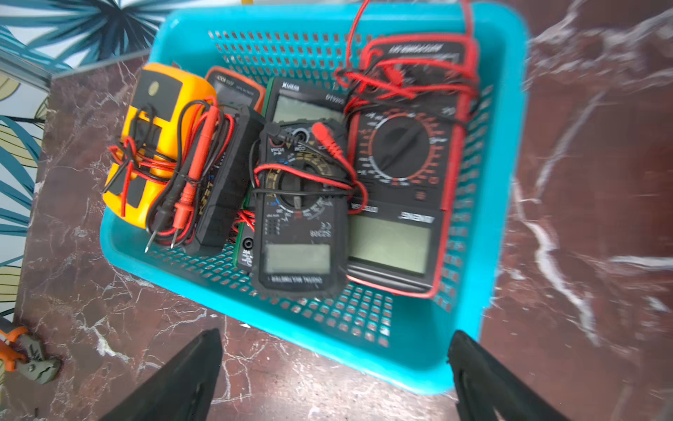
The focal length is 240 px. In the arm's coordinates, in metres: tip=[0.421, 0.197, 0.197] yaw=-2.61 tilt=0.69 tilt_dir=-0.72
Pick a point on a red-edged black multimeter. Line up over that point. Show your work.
Red-edged black multimeter: pixel (405, 141)
Where the gripper would land: (370, 288)
Gap right in the image ~ 0.038 m
Gap up in the image ~ 0.111 m
Image right, in the arm's axes = (cos(yaw), sin(yaw)) = (cos(-2.61), sin(-2.61)) = (-0.862, -0.507)
Image up, in the arm's axes = (-sin(yaw), cos(yaw)) = (0.507, -0.862)
Move = gap right * image right + gap up * image up = 0.038 * (-0.862, -0.507) + 0.111 * (0.507, -0.862) = (0.024, -0.115) m
Target = tip + move = (0.421, 0.197) + (0.024, -0.115) = (0.445, 0.082) m
Distance to move = sqrt(0.024**2 + (-0.115)**2) = 0.117 m
Lined up already (within 0.02 m)? 0.117 >= 0.02, so no
